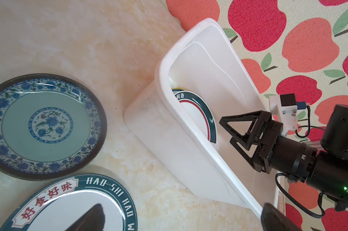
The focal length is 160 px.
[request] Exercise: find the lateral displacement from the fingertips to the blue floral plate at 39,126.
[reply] Left 21.4 cm.
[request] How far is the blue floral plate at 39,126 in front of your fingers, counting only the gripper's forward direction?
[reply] 15.4 cm.
